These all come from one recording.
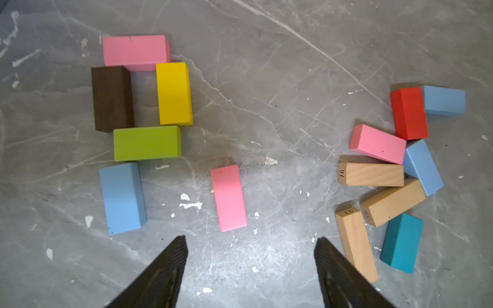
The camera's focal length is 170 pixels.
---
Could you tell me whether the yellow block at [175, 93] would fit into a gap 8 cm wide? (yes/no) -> Yes
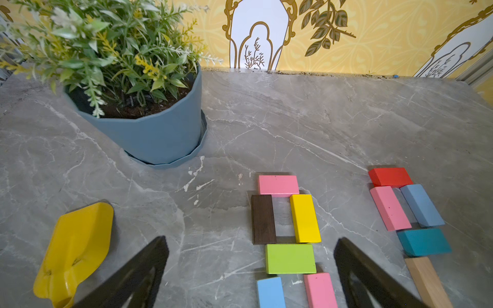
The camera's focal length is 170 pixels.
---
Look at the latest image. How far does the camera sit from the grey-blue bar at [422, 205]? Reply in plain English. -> The distance between the lens and the grey-blue bar at [422, 205] is 26.8 cm.
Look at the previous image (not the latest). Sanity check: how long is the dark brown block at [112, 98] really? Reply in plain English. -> The longest visible dimension of the dark brown block at [112, 98] is 5.9 cm.
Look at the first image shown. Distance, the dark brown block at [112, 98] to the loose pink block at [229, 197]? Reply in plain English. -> The distance of the dark brown block at [112, 98] from the loose pink block at [229, 197] is about 14.8 cm.
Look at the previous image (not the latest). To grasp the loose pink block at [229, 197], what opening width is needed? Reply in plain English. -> The loose pink block at [229, 197] has a width of 2.8 cm.
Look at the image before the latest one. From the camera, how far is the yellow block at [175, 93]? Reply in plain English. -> Judging by eye, the yellow block at [175, 93] is 17.7 cm from the camera.
